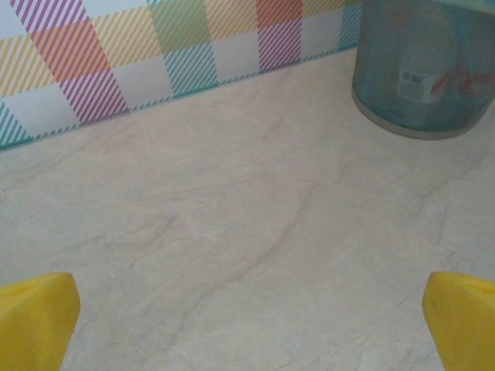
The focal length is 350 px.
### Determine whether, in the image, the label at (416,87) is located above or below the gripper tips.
Above

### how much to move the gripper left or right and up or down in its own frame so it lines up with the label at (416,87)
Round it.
Right: 22 cm and down: 4 cm

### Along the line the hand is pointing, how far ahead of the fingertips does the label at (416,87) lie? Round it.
38 cm

